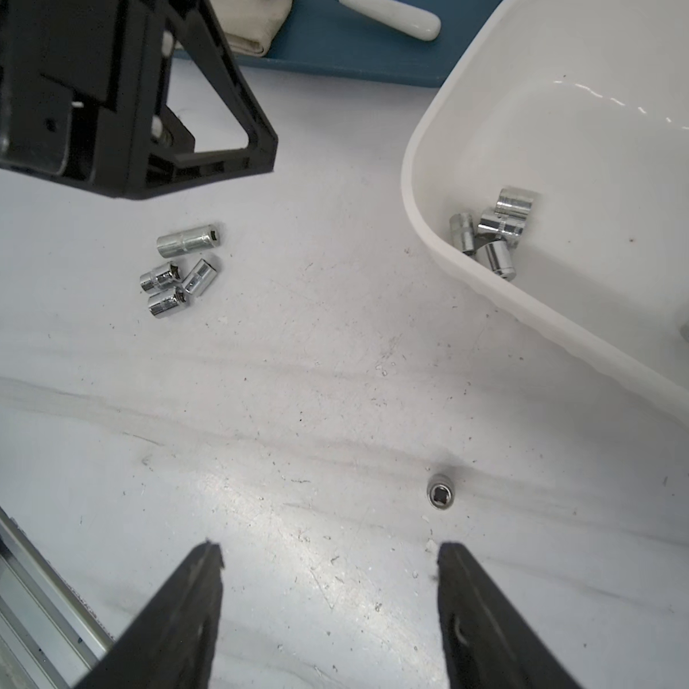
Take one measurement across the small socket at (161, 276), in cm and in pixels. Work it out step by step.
True span ≈ 3.4 cm
Endpoints: (140, 285), (179, 270)
Span in the image = √((179 − 140)² + (285 − 270)²) = 42 px
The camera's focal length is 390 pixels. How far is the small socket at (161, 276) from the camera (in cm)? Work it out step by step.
Depth = focal length × true span / span in the image = 390 × 3.4 / 42 = 31.6 cm
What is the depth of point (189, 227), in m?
0.320
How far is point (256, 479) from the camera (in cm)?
26.9
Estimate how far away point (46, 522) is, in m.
0.311
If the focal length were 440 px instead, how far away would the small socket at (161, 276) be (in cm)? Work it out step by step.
Depth = focal length × true span / span in the image = 440 × 3.4 / 42 = 35.6 cm
